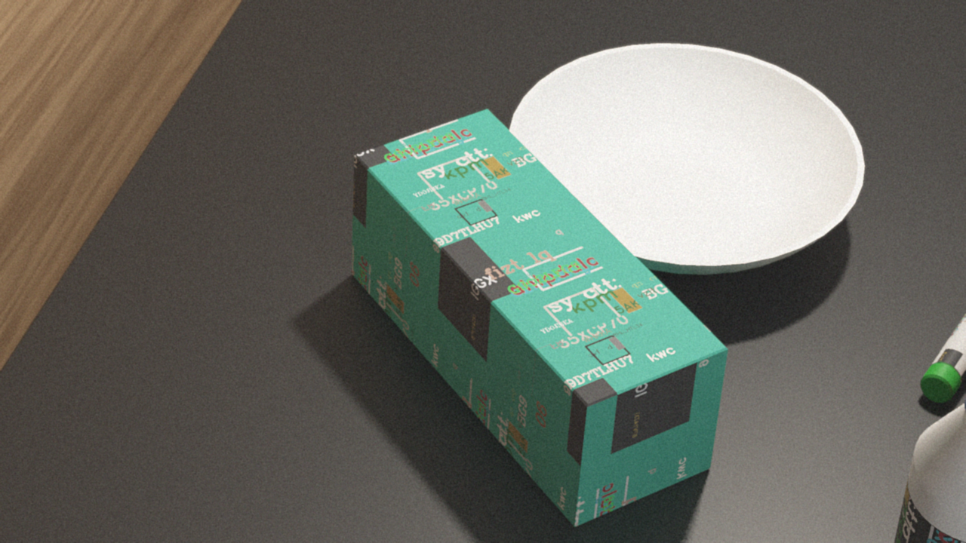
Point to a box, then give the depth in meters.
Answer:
(536, 315), 1.143 meters

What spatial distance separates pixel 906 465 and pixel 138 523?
33.5 cm

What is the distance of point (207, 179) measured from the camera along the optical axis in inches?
51.75

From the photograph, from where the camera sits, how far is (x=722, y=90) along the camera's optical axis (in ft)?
4.445

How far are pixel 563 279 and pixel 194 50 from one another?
2.425ft

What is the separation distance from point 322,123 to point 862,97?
0.279m

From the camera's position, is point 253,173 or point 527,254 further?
point 253,173

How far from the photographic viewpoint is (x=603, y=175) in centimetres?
132.6

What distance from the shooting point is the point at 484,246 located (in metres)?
1.176

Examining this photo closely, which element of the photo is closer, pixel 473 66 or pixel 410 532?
pixel 410 532

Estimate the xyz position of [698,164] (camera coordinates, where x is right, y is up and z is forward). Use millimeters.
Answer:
(106, 53, 1336)

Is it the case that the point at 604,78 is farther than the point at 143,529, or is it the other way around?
the point at 604,78

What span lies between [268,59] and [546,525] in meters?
0.351

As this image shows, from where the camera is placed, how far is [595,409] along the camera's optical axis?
1.107 meters

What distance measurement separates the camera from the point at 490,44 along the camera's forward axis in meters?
1.410

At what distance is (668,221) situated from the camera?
1.302 m

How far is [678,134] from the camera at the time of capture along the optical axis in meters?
1.351

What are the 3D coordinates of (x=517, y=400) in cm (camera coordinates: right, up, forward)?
(1.5, -5.5, 115.8)
